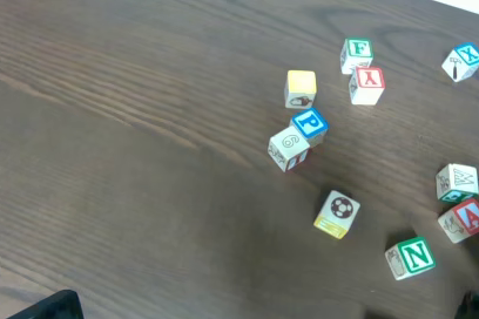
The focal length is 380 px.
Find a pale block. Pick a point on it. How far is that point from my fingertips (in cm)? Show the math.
Where the fingertips would meet: at (263, 313), depth ~ 9.5 cm
Pale block: at (289, 147), depth ~ 38.1 cm
Forward = object depth - fingertip depth = 38.1 - 9.5 = 28.6 cm
Right of the fingertips ~ 2.3 cm
Down from the fingertips ~ -6.5 cm
Total distance = sqrt(forward**2 + right**2 + down**2) = sqrt(28.6**2 + 2.3**2 + (-6.5)**2) = 29.4 cm
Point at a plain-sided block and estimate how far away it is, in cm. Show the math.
Position in the image: (338, 212)
Edge pixels: (328, 232), (346, 197)
Size in pixels = sqrt((346 - 328)**2 + (232 - 197)**2) = 39 px
Actual size ~ 3.8 cm
Depth = focal length * actual size / size in pixels = 380 * 3.8 / 39 = 37.0 cm
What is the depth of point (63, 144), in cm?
39.4
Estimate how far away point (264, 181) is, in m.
0.395
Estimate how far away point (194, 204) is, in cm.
37.7
